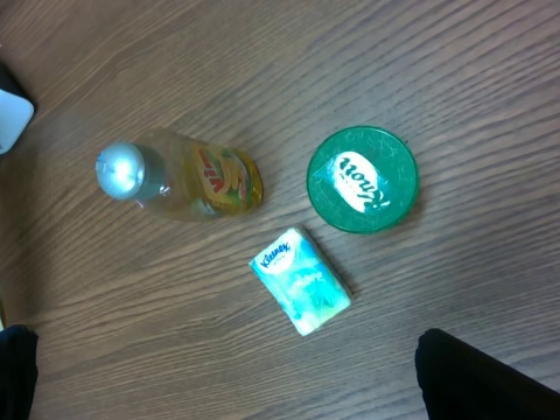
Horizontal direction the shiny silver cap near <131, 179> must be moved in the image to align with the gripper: right.
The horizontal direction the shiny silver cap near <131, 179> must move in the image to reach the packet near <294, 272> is right.
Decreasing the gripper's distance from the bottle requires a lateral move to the left.
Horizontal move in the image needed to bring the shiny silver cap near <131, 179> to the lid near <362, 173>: right.
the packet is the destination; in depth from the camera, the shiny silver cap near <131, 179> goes farther
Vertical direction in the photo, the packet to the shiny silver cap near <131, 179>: up.
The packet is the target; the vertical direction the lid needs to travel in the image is down.
